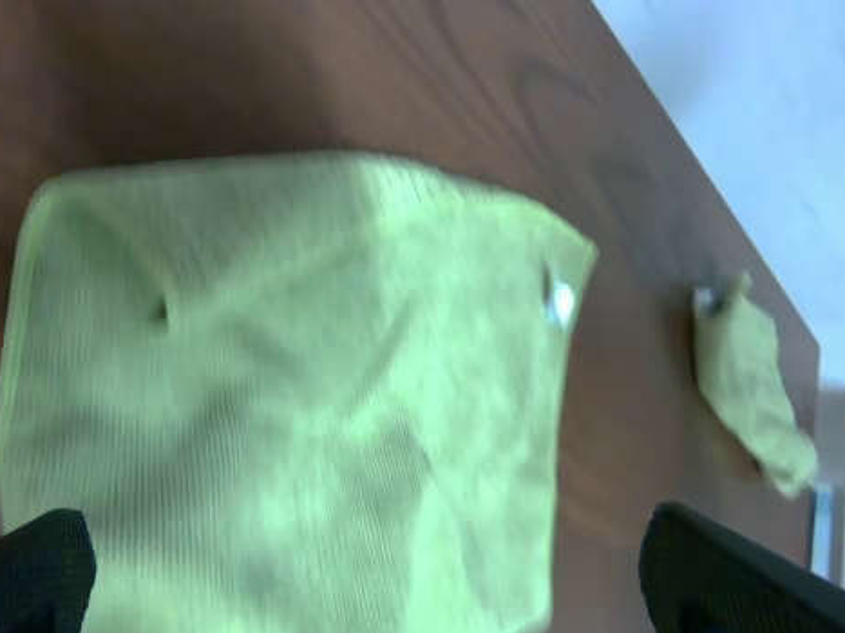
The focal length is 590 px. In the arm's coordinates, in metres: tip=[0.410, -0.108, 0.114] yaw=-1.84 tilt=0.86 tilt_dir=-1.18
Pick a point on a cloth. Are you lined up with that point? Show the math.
Cloth: pixel (288, 328)
Where the gripper would land if it went straight down: (91, 439)
Error right in the picture ≈ 0.070 m
Error up in the picture ≈ 0.036 m
Picture right, in the arm's axes = (cos(yaw), sin(yaw)) = (cos(-1.84), sin(-1.84)) = (-0.266, -0.964)
Picture up, in the arm's axes = (-sin(yaw), cos(yaw)) = (0.964, -0.266)
Move = error right × picture right + error up × picture up = 0.070 × (-0.266, -0.964) + 0.036 × (0.964, -0.266) = (0.016, -0.077) m
Target = tip + move = (0.410, -0.108) + (0.016, -0.077) = (0.426, -0.185) m
Distance to move = √(0.016² + (-0.077)²) = 0.079 m
Lined up (within 0.02 m)? 0.079 ≥ 0.02, so no
